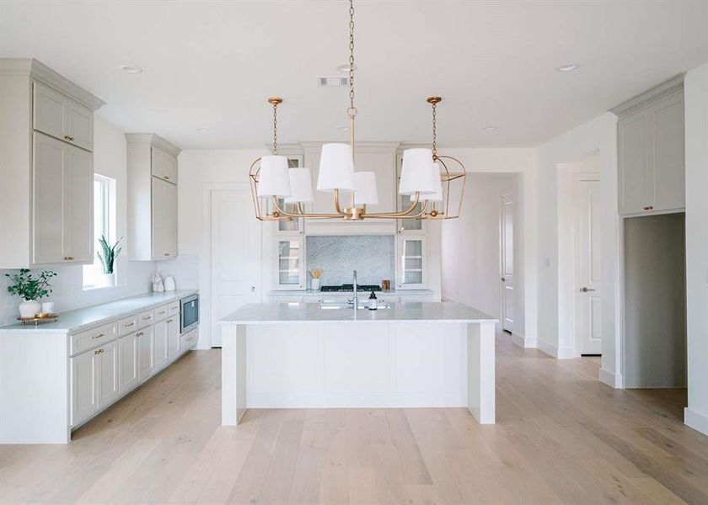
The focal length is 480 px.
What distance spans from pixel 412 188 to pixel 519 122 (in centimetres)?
288

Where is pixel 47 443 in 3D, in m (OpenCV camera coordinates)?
(-2.14, 1.34, 3.34)

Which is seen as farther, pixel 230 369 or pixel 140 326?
pixel 140 326

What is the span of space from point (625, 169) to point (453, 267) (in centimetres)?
590

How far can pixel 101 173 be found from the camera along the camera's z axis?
4949 mm

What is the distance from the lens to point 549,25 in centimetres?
284

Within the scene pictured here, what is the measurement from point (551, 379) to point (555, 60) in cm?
316

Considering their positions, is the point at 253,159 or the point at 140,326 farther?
the point at 253,159

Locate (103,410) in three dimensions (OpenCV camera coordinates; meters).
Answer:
(-2.06, 1.30, 3.92)

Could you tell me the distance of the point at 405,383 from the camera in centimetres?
405

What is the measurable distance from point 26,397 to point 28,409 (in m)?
0.09

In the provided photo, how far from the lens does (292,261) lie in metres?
6.06

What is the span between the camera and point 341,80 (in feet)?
12.2

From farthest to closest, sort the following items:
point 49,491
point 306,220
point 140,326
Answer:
point 306,220 → point 140,326 → point 49,491

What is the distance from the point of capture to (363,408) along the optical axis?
403 centimetres

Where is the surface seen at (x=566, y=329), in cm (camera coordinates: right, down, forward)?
(260, 94, 582)

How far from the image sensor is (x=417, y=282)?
20.0ft

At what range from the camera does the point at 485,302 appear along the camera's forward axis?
838 centimetres

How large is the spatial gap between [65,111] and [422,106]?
300 cm

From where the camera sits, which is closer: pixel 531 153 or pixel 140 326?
pixel 140 326

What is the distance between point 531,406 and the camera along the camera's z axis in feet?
13.5

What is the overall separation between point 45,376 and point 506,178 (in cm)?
621

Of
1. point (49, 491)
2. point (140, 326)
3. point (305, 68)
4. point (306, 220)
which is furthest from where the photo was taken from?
point (306, 220)
